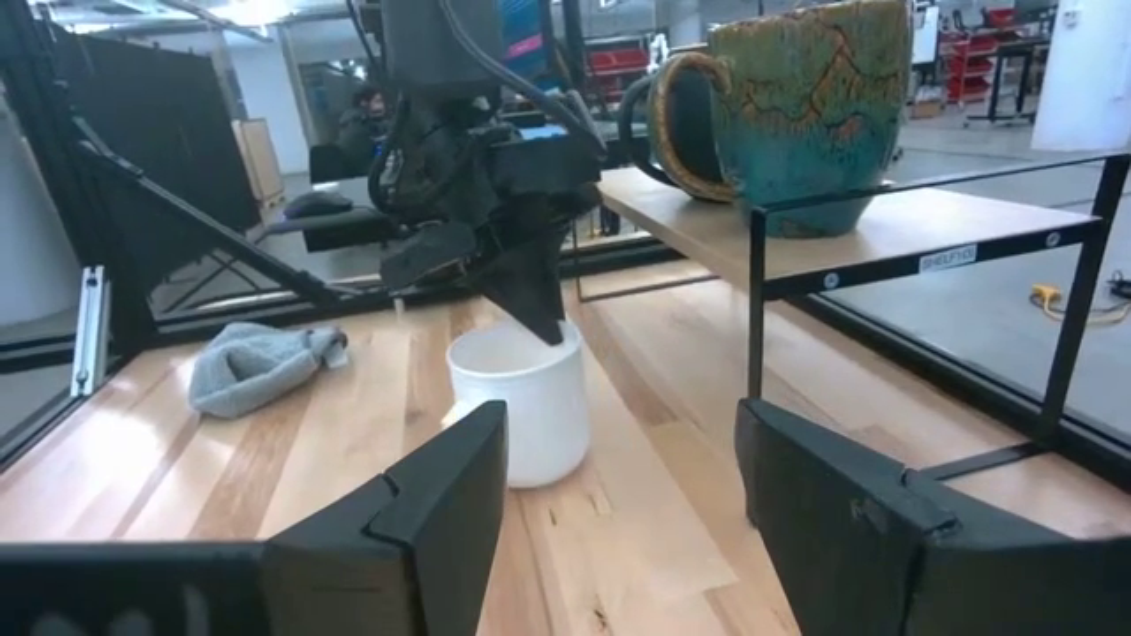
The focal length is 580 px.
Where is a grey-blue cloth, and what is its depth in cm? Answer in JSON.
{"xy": [257, 361], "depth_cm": 52.8}
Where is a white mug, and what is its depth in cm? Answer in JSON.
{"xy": [485, 354], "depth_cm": 37.9}
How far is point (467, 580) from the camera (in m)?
0.079
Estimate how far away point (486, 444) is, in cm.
8.7
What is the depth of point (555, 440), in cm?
35.9
